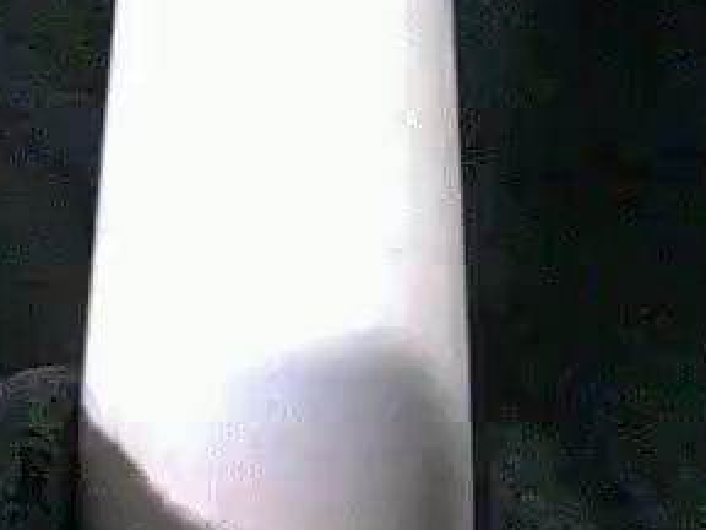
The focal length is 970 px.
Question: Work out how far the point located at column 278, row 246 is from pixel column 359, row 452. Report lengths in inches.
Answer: 0.8 inches

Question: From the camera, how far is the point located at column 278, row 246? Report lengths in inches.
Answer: 3.6 inches

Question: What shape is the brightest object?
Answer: Tall, roughly rectangular, slightly wider toward the bottom

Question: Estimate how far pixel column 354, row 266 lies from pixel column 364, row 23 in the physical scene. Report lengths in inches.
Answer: 1.1 inches

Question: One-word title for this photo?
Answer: Glare

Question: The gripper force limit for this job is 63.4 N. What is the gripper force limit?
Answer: The gripper force limit is 63.4 N.

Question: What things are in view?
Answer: A bright white panel-like object, shadows on it, and a dark background

